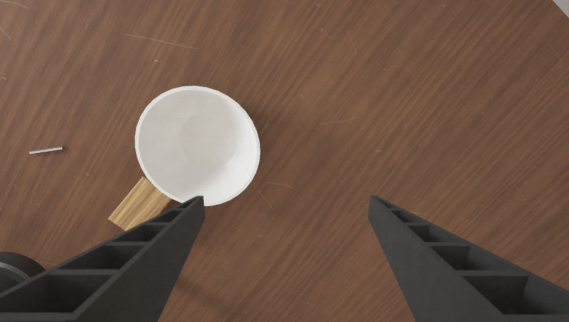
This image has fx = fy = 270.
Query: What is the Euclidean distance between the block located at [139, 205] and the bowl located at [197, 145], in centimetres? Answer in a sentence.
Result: As the crow flies, the block located at [139, 205] to the bowl located at [197, 145] is 8.0 centimetres.
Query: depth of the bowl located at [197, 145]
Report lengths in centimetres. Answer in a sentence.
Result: The camera's distance to the bowl located at [197, 145] comes out to 27.5 centimetres.
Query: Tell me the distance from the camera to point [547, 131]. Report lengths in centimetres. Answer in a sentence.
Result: From where the picture was taken, point [547, 131] is about 28.3 centimetres away.
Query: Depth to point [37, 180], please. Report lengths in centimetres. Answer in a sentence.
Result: Seen from the camera, point [37, 180] lies at a depth of 28.6 centimetres.
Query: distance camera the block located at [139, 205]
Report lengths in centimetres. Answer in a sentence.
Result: Along the camera's viewing axis, the block located at [139, 205] is 26.1 centimetres out.
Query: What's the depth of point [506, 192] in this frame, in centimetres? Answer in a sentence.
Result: From the lens, point [506, 192] is about 30.3 centimetres away.
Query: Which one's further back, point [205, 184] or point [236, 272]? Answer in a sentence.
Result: Between point [205, 184] and point [236, 272], the more distant from the lens is point [236, 272].
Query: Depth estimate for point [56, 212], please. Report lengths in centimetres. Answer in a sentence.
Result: Point [56, 212] appears at a camera distance of 29.8 centimetres.
